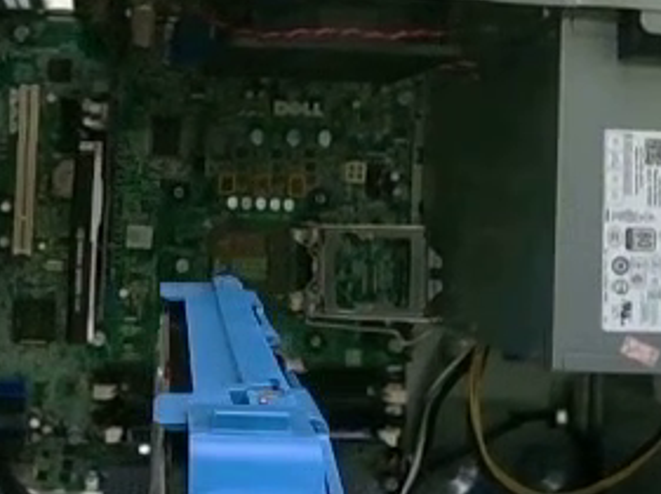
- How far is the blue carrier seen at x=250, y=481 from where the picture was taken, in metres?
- 0.13m
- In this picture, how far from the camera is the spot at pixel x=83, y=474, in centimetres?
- 48cm
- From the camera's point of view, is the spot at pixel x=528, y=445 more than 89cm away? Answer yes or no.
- no
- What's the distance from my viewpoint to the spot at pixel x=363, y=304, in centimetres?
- 50cm
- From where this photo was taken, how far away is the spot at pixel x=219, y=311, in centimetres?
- 22cm
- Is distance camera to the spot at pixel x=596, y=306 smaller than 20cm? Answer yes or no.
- no
